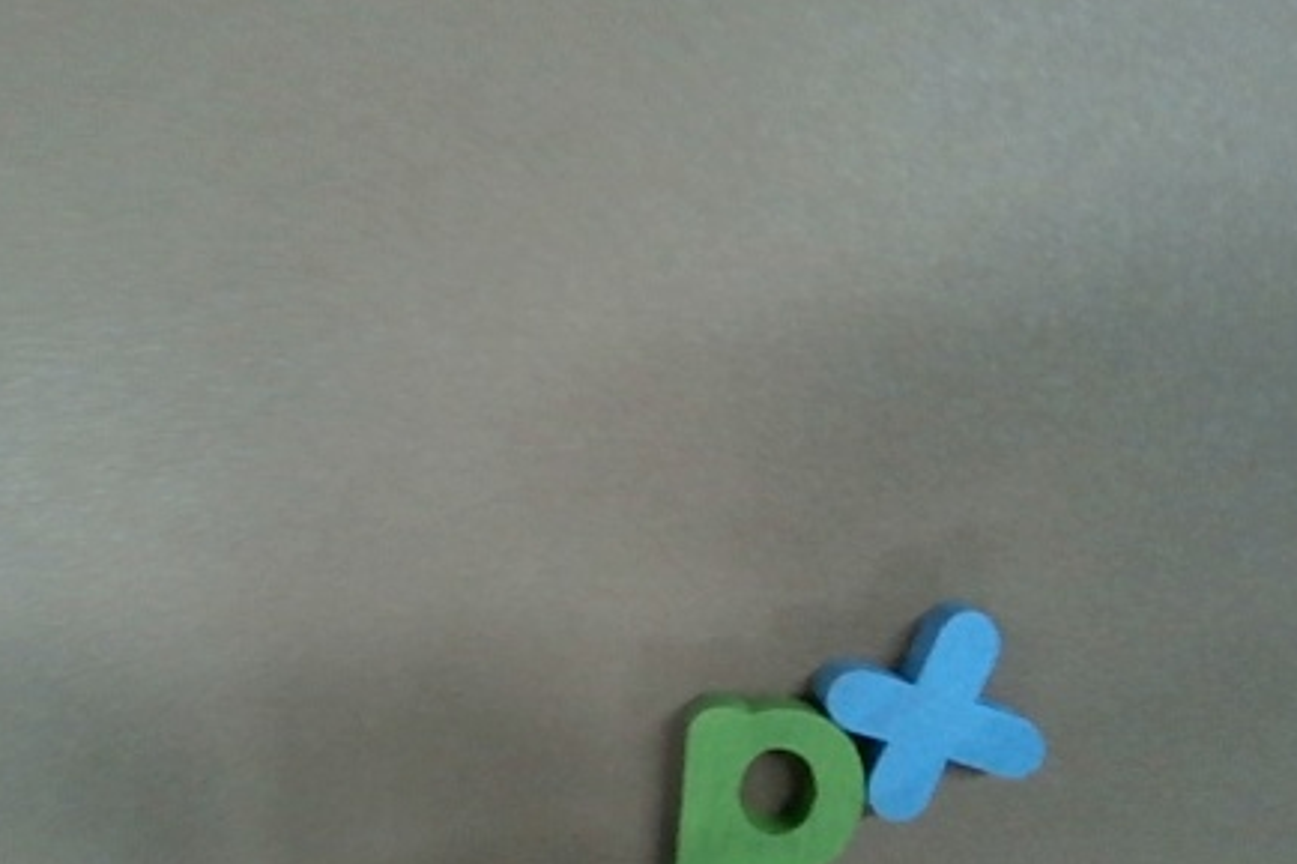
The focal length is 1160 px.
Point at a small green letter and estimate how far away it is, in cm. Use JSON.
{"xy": [730, 841], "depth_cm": 15.7}
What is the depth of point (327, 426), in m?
0.157
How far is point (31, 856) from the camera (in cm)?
16.8
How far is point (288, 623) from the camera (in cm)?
16.1
